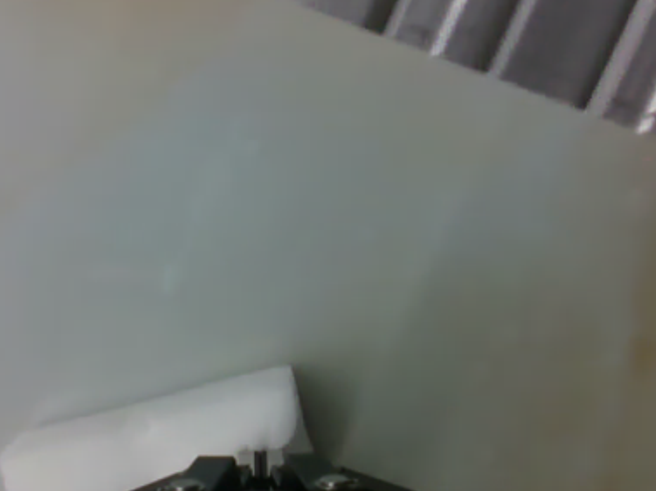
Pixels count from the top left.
From the viewpoint of this photo, the spot at (369, 11) is 27.9 centimetres away.
Taking depth into account, the spot at (553, 73) and the spot at (424, 44) are 4.7 centimetres apart.
Relative to the camera, the spot at (577, 78) sits at a depth of 28.8 centimetres.
The z-distance from the camera to the spot at (553, 73) is 28.7 centimetres.
The range from the camera to the spot at (134, 256) is 26.4 centimetres.
From where the picture was taken, the spot at (424, 44) is about 28.2 centimetres away.
The range from the camera to the spot at (591, 12) is 28.5 centimetres.
The spot at (251, 348) lies at a distance from the spot at (591, 12) of about 16.8 centimetres.
